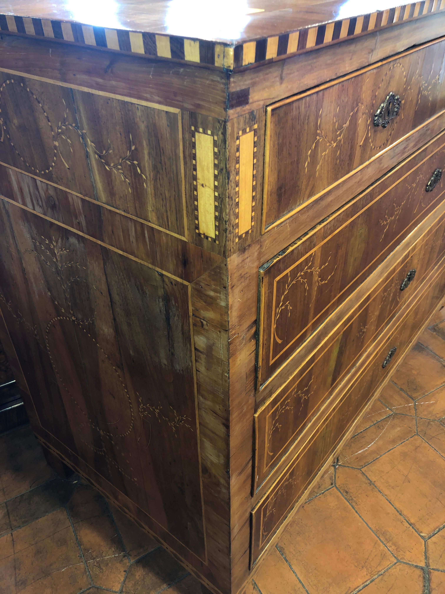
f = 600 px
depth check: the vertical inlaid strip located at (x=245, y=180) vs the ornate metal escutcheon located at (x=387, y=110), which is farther the ornate metal escutcheon
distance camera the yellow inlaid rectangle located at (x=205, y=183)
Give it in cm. 79.3cm
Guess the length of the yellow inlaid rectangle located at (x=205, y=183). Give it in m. 0.136m
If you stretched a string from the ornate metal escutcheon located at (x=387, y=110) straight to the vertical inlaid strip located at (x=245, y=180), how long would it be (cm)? 38.8cm
